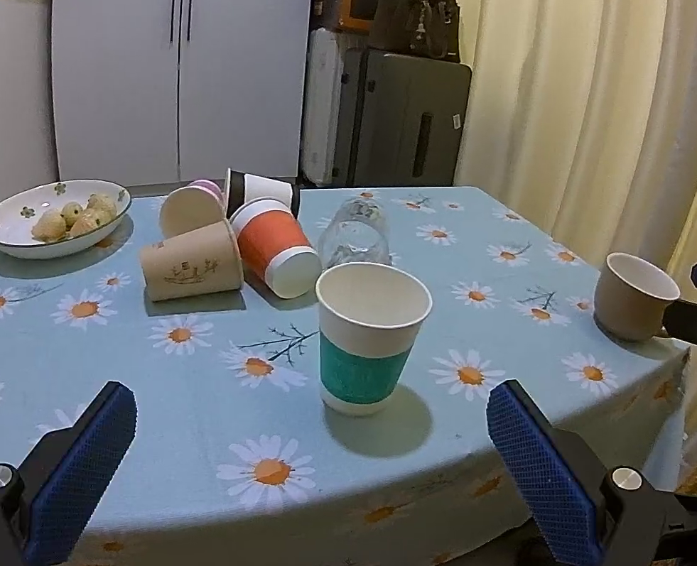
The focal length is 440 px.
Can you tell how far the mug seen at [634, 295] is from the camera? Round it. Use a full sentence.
The image puts the mug seen at [634, 295] at a depth of 0.39 m.
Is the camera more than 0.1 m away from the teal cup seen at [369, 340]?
Yes
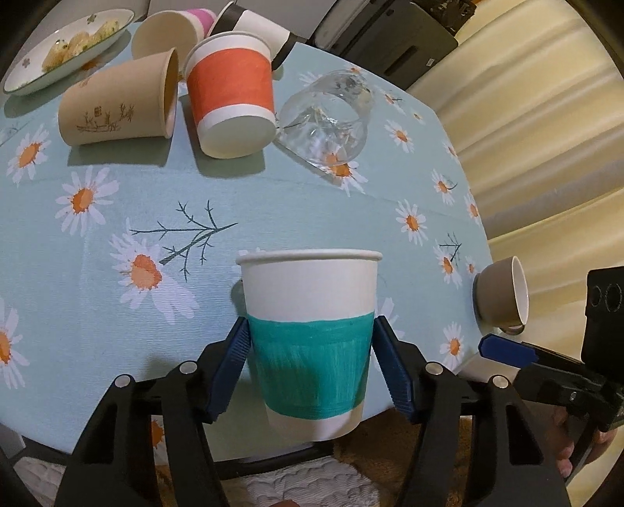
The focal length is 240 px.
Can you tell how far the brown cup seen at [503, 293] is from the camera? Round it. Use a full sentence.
The image puts the brown cup seen at [503, 293] at a depth of 0.24 m.
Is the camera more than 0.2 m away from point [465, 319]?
Yes
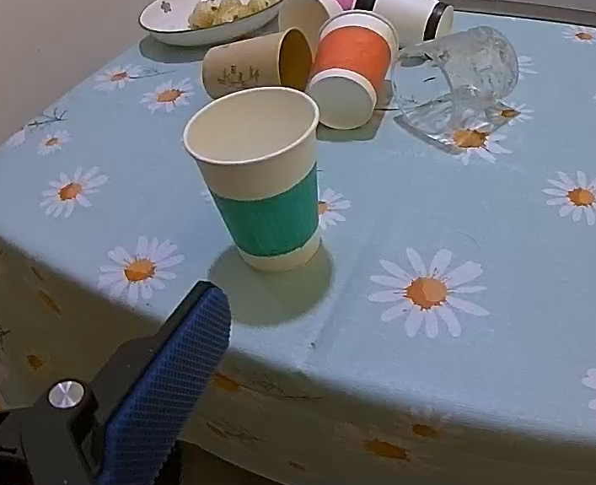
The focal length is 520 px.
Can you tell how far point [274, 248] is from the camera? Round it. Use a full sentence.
The image puts point [274, 248] at a depth of 0.31 m.
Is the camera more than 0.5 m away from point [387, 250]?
No
